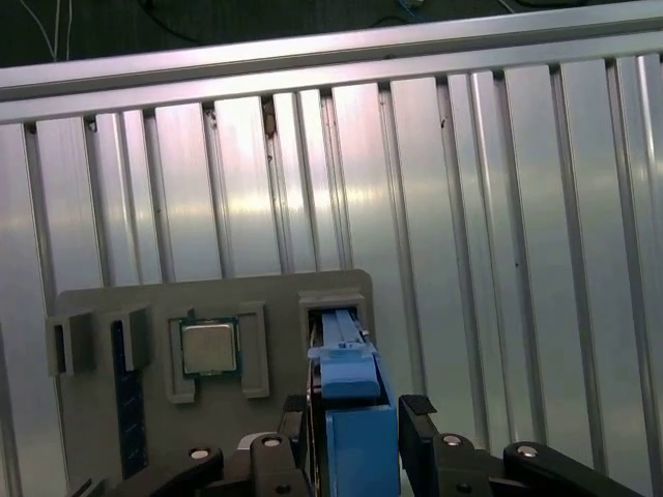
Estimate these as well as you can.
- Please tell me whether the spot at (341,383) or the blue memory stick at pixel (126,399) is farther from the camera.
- the blue memory stick at pixel (126,399)
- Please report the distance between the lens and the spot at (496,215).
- 0.283 m
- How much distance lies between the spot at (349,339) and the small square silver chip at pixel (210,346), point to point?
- 0.122 m
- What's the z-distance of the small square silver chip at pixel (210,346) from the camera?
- 0.255 m
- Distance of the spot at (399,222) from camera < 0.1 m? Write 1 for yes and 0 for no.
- 0
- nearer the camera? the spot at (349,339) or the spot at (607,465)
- the spot at (349,339)
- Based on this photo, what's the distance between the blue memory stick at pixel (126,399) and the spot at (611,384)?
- 0.323 m
